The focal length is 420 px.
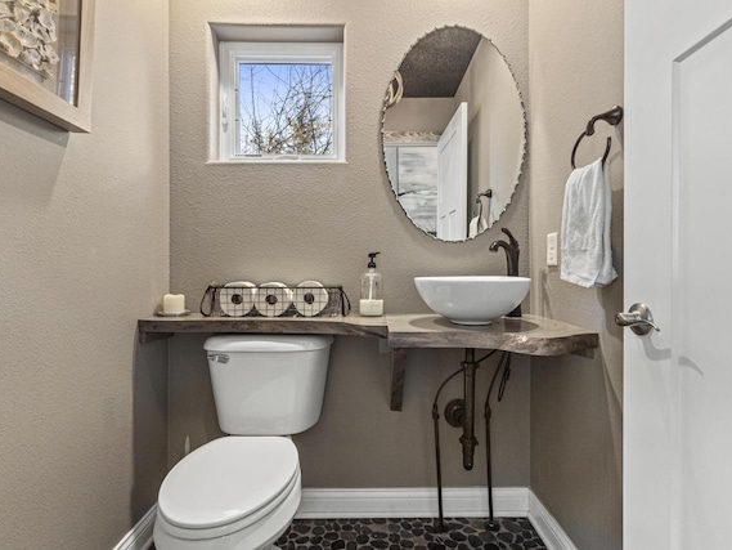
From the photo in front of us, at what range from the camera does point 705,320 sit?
708mm

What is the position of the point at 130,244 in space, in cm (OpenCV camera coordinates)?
(-84, -11, 149)

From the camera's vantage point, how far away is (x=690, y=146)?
741 mm

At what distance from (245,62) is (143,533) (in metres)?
2.00

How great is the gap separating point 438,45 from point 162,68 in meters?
1.16

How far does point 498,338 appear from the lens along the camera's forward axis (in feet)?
4.17

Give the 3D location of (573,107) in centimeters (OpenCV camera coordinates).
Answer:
(70, -56, 142)

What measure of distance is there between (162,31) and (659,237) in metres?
1.92

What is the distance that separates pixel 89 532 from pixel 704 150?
1.79 meters

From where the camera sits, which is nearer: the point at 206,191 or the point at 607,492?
the point at 607,492

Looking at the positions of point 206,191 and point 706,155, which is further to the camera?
point 206,191

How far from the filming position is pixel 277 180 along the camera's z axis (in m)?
1.80

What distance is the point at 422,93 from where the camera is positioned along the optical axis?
179cm

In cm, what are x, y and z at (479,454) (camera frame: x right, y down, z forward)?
(49, 77, 181)

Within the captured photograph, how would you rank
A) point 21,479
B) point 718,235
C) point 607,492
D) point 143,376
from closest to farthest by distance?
point 718,235, point 21,479, point 607,492, point 143,376

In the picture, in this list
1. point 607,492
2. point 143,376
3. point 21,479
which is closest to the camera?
point 21,479

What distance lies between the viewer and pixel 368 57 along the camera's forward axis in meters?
1.79

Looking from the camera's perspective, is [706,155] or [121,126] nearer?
[706,155]

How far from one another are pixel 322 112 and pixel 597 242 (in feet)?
4.38

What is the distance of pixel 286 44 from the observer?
193cm

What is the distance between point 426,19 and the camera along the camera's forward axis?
1.79m

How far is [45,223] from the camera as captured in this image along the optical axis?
1090mm

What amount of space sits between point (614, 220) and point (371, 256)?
2.90 feet
